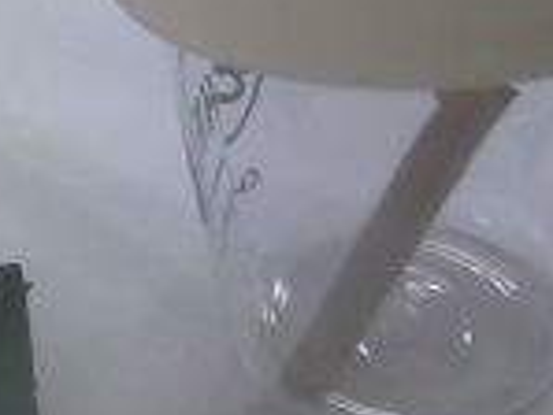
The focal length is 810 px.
Q1. Point to the beige straw, then give the depth in centimeters.
A1. x=387, y=250, 13.3 cm

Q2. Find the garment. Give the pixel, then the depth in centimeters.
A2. Not in the image.

